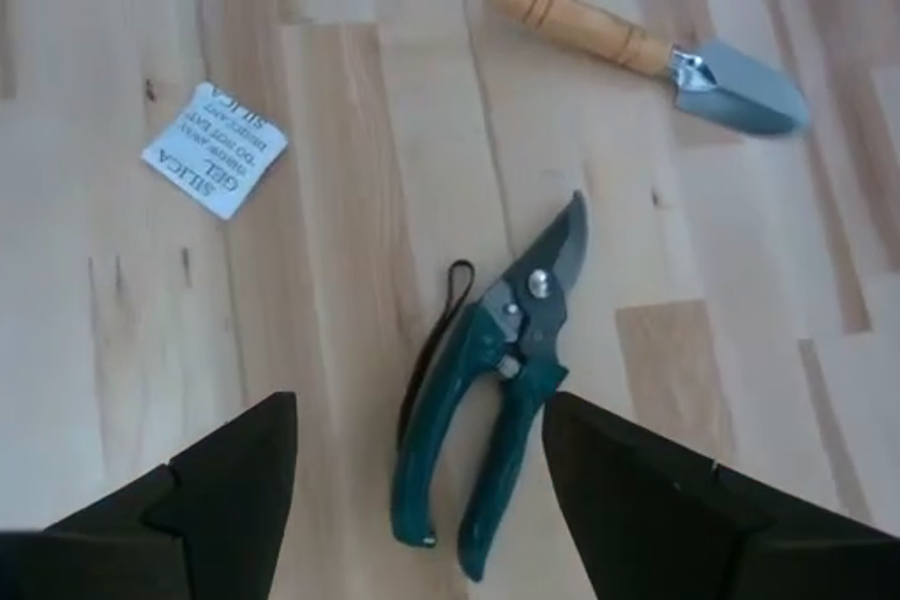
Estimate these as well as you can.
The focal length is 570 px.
To tow the broad silver blade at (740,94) toward the nearer side edge of the picture, do you pull it right? -> Yes
If the wooden handle were slid straight up to the top edge of the photo, would it still be in the left half? -> No
Suppose the photo fades out column by column, beginning on the left. Is the wooden handle gone before the middle of the picture? -> No
